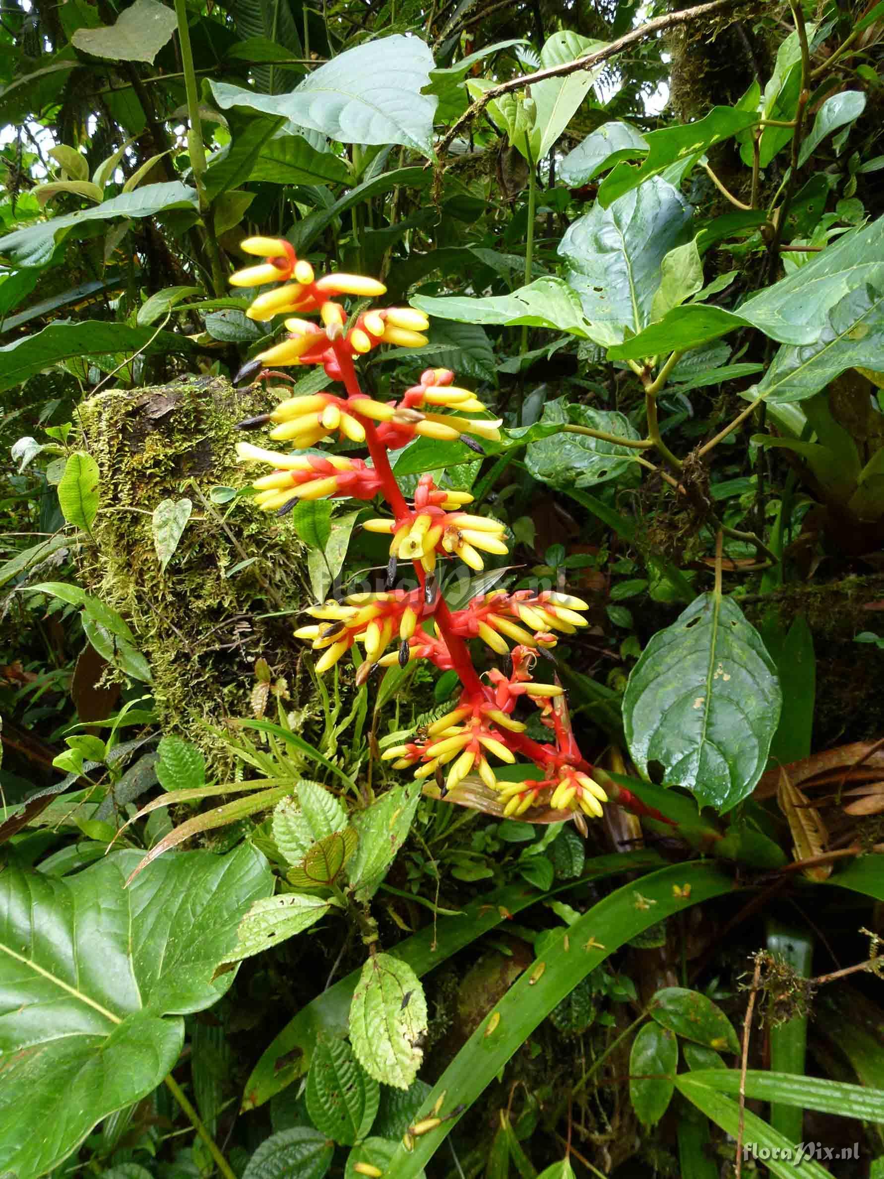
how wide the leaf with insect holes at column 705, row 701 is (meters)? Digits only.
0.127
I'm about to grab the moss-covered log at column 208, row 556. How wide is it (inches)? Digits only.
8.7
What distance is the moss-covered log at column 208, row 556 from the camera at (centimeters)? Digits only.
85.9
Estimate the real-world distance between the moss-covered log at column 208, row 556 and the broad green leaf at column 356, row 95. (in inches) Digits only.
17.8
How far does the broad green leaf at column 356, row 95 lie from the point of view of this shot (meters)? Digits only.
0.626
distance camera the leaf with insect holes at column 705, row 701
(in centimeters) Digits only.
66.1
